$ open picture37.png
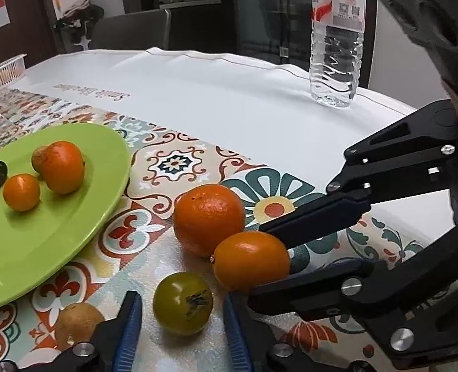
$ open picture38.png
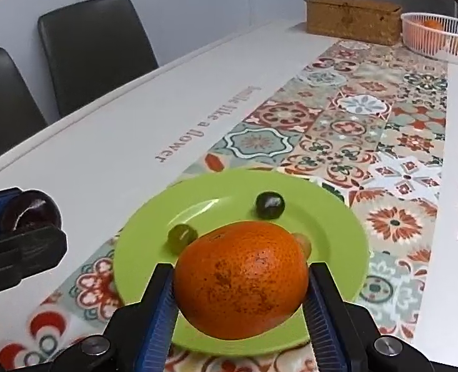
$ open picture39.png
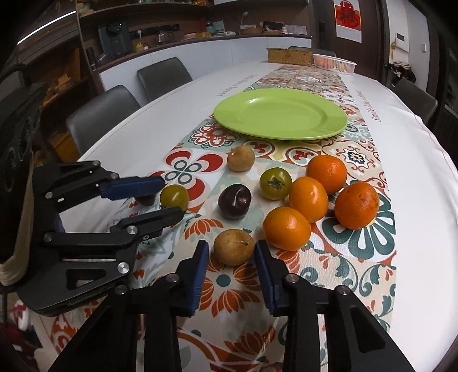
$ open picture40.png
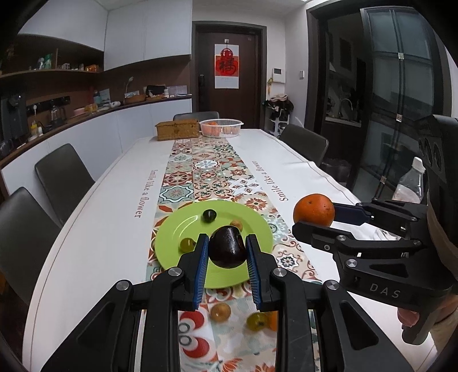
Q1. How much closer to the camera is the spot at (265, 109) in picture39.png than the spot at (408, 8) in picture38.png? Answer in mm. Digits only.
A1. 764

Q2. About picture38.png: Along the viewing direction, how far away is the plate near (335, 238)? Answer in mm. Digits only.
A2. 333

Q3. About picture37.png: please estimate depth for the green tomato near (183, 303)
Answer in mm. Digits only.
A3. 105

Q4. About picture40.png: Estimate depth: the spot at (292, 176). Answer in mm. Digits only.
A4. 574

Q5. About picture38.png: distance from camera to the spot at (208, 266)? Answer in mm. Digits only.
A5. 106

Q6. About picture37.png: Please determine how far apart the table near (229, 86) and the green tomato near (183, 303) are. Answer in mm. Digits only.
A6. 326

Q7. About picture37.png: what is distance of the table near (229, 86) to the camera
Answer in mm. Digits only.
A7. 370

